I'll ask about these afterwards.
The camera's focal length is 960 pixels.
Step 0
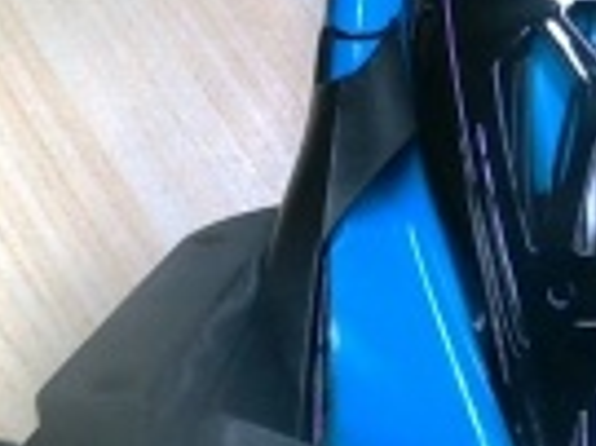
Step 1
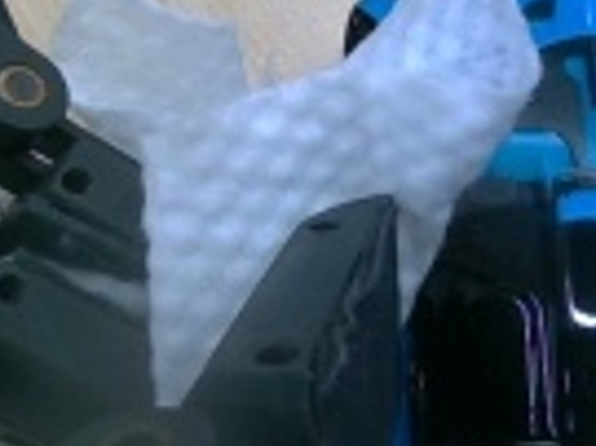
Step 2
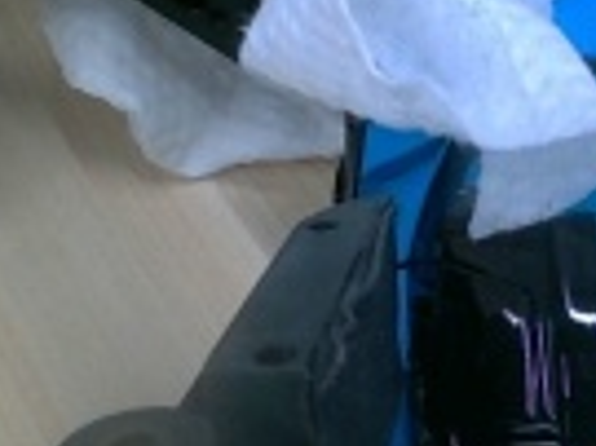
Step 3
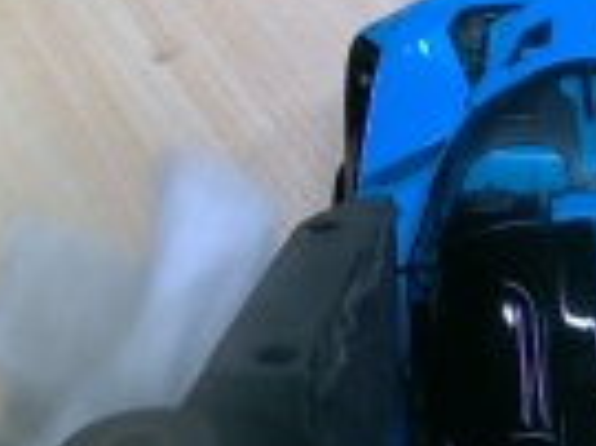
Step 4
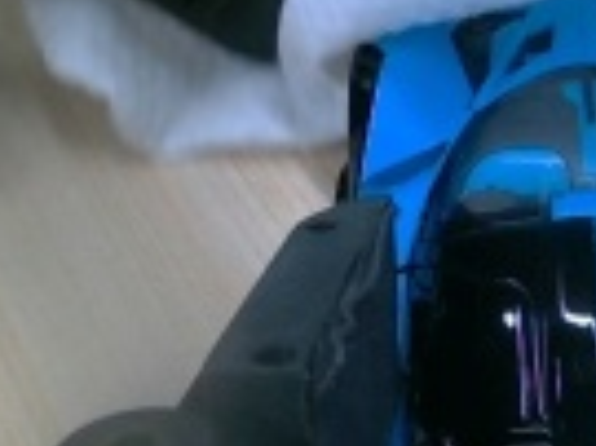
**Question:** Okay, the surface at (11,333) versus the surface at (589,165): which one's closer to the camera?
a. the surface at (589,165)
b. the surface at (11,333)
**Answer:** a

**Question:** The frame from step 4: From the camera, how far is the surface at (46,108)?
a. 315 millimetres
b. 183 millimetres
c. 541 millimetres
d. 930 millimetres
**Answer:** b

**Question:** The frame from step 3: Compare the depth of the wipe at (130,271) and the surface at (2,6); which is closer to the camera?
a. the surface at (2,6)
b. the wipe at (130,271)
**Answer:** b

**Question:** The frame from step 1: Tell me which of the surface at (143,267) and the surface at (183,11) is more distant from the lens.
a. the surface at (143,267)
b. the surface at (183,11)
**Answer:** b

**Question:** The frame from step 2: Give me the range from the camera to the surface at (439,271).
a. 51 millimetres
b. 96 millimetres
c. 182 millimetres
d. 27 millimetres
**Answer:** b

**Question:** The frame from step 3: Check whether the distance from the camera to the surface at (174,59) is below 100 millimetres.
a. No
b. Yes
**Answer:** a

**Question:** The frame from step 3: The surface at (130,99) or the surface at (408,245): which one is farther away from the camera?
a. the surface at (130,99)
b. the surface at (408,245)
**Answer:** a

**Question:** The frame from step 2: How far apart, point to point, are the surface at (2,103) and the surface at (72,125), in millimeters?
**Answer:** 15 millimetres

